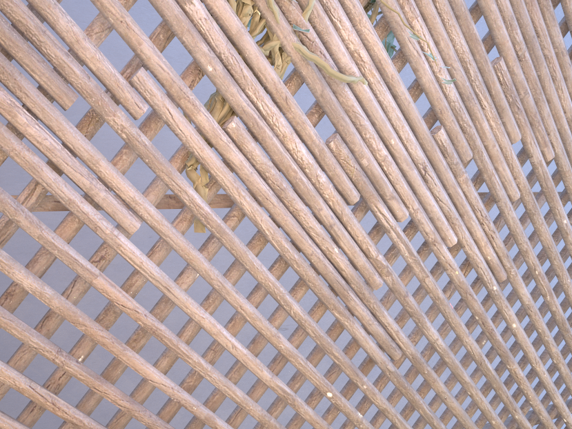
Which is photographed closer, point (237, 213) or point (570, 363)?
point (237, 213)

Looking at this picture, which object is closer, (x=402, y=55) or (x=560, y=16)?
(x=402, y=55)

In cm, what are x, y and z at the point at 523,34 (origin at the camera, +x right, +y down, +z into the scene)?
(58, -41, 163)

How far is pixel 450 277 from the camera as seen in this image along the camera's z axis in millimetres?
1577

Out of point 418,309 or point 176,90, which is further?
point 418,309

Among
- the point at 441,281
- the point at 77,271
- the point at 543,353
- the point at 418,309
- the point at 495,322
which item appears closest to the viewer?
the point at 77,271

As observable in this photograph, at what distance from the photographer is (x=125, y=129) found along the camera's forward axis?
1.10 m

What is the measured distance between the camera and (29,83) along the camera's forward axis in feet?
3.38

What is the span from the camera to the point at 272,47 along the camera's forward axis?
1286 millimetres

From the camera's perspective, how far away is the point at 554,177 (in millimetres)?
1844

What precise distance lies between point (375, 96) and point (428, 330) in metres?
0.58

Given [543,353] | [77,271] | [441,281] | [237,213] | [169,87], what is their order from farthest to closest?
[441,281], [543,353], [237,213], [169,87], [77,271]

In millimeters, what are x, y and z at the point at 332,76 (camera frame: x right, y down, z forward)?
(94, -255, 1301)

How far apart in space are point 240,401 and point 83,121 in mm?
620

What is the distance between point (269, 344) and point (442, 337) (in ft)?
4.39

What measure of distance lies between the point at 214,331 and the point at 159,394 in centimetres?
158

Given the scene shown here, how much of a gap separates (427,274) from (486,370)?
0.42 metres

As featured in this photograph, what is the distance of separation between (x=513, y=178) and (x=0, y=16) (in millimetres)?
1246

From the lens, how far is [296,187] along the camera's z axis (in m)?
1.30

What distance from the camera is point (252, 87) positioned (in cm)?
123

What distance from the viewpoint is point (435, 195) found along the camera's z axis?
1512mm

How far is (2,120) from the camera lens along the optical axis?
235 cm

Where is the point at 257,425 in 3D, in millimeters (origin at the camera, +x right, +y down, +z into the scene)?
(-73, 504, 1341)
